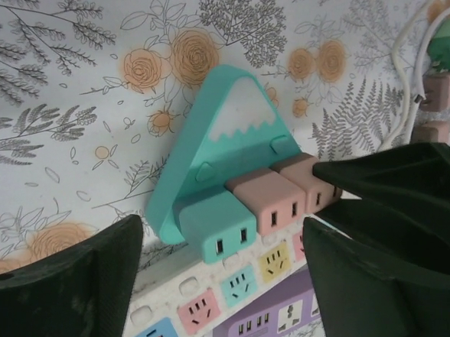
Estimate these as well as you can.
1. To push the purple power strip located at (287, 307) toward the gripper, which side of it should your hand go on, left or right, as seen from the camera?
Right
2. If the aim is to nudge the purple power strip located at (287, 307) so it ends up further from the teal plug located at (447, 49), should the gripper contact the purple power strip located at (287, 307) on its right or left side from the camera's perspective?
Right
